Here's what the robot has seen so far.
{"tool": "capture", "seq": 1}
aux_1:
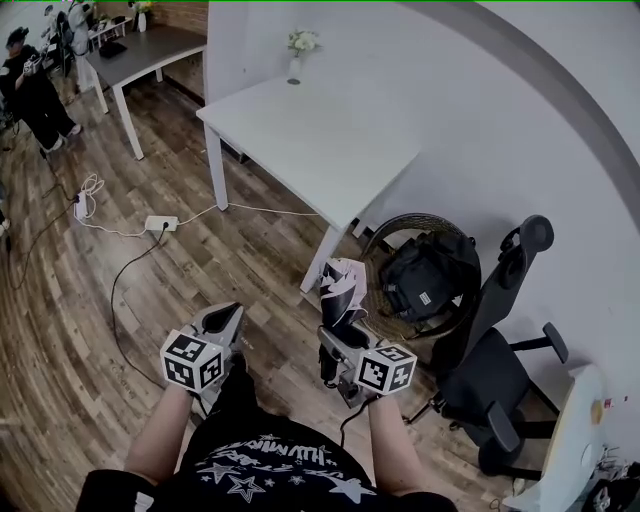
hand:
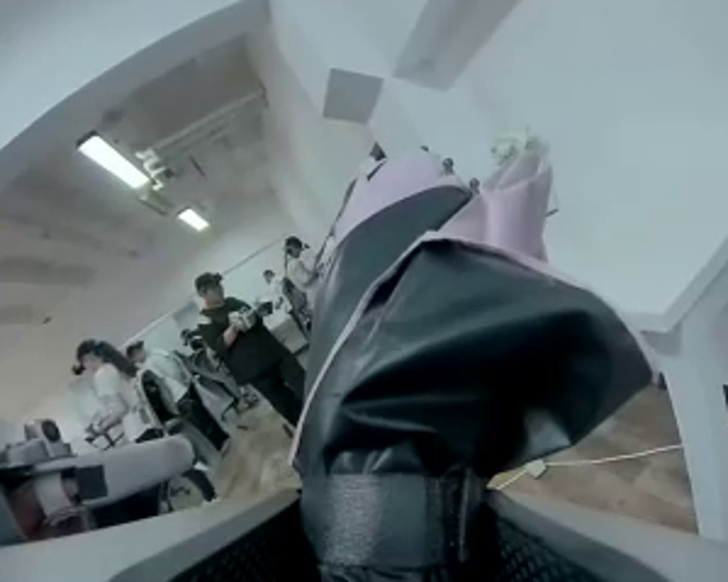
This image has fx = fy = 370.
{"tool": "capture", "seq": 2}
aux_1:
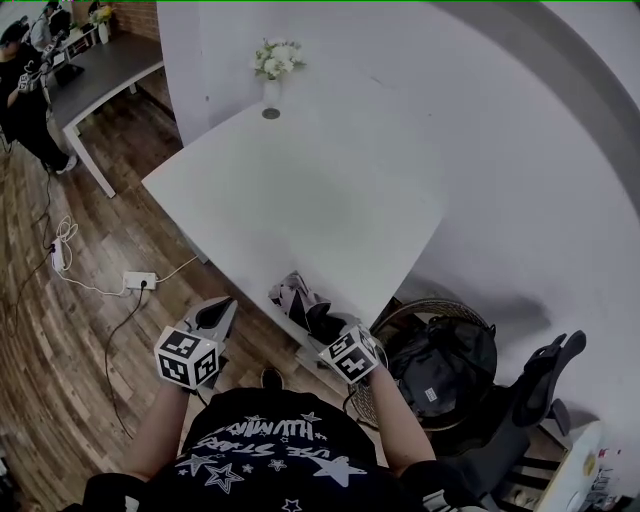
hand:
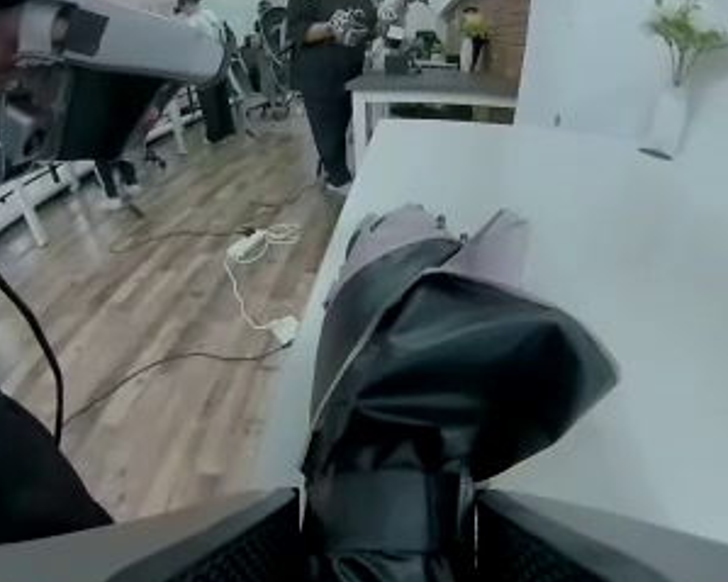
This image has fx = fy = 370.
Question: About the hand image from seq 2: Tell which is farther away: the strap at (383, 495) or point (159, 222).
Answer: Point (159, 222).

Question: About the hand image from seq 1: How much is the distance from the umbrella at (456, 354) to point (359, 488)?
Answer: 4.5 cm.

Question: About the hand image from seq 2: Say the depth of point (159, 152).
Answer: 371.4 cm.

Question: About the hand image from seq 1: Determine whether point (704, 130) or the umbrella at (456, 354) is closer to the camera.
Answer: The umbrella at (456, 354).

